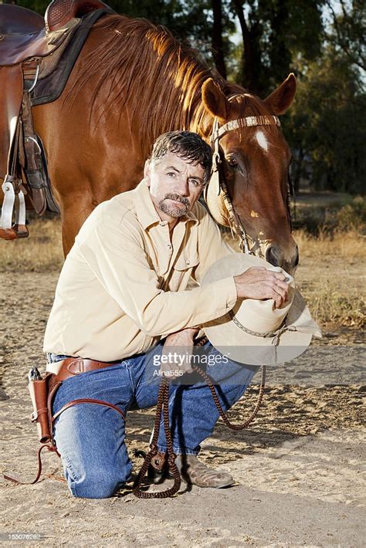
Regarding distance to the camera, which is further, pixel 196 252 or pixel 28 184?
pixel 28 184

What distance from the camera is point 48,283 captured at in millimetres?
8320

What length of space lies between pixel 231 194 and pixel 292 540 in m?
1.54

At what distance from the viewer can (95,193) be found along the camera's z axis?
387 cm

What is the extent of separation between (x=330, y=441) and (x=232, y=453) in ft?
1.51

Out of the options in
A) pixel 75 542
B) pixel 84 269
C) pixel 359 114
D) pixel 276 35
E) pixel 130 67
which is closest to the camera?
pixel 75 542

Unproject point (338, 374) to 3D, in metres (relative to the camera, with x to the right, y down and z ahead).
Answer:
(0.93, 0.60, 4.70)

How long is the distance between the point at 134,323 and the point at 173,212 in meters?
0.43

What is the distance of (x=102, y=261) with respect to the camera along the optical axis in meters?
2.85

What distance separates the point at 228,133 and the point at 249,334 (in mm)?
1017

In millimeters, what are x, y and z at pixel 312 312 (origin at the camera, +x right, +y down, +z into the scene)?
(1045, 315, 6375)

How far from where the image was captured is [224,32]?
1356 cm

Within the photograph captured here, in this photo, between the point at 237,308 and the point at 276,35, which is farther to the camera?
the point at 276,35

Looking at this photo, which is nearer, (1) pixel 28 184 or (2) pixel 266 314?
(2) pixel 266 314

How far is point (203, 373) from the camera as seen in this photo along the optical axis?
9.59ft

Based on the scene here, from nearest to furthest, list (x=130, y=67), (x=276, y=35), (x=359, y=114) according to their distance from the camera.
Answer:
(x=130, y=67)
(x=276, y=35)
(x=359, y=114)

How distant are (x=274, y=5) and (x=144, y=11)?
2103 millimetres

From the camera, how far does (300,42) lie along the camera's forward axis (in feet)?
39.2

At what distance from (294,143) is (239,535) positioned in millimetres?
23356

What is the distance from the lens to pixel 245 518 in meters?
2.66

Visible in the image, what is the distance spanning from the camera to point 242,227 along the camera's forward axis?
339 cm

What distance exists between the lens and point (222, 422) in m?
3.84

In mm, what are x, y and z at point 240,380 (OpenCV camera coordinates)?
(228, 421, 3131)
